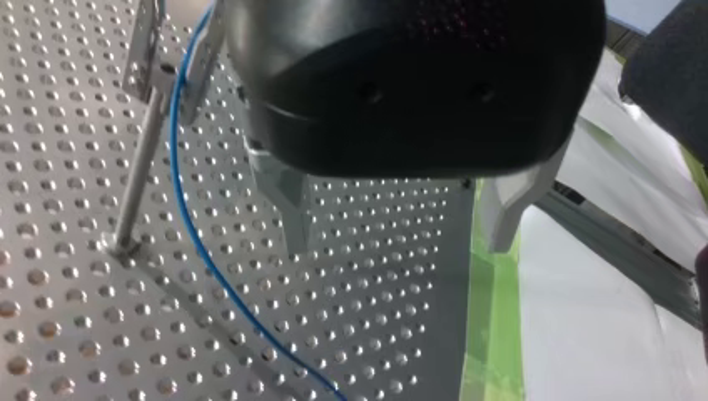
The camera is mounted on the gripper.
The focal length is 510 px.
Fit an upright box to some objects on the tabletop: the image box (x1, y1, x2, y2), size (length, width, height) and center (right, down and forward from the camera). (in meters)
- metal post: [102, 87, 169, 256], [0.015, 0.008, 0.108], [-0.105, -0.006, 0.245] m

